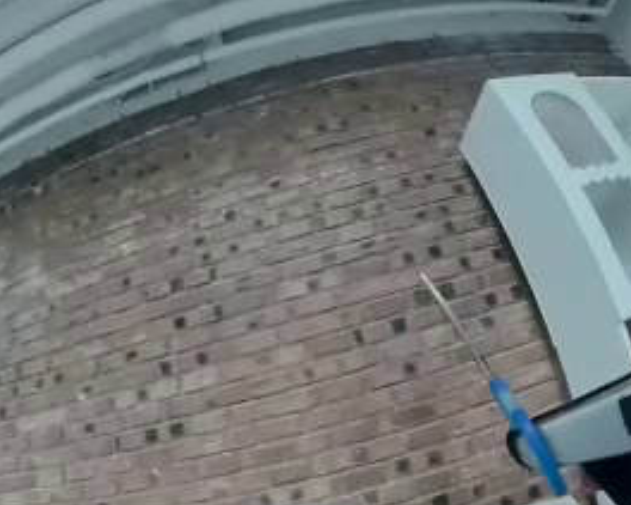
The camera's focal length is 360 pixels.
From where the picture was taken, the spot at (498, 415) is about 85.2 centimetres away.
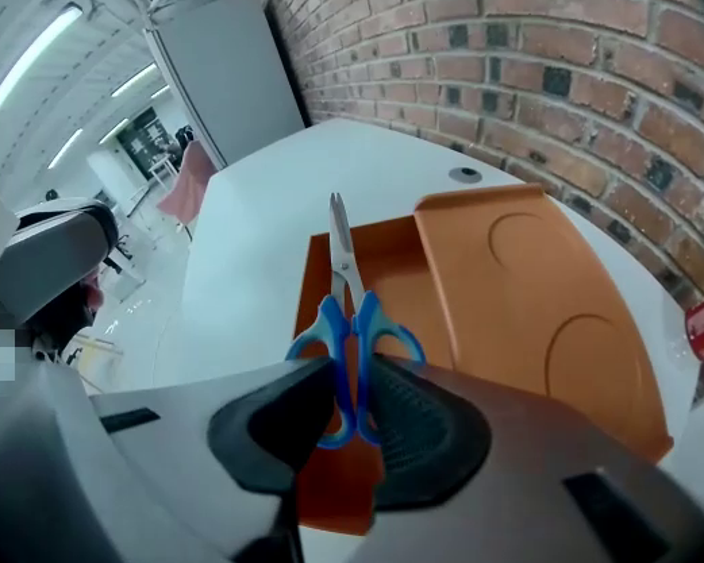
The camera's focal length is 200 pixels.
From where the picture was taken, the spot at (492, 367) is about 10.0 centimetres away.
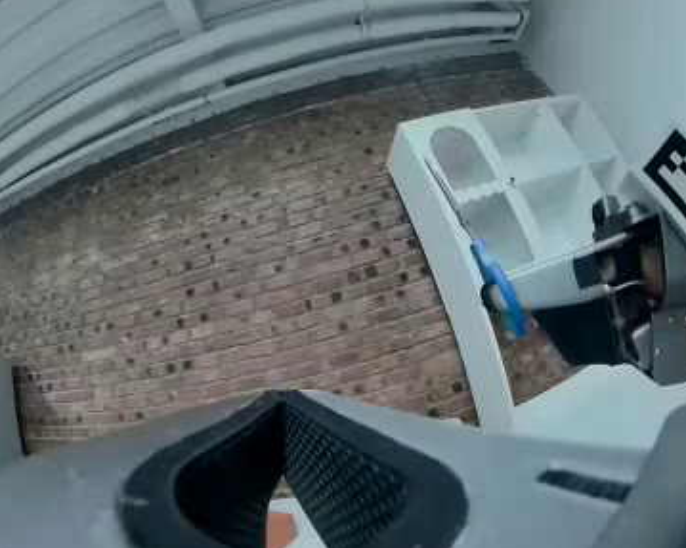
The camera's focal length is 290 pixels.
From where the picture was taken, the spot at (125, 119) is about 102.0 centimetres away.
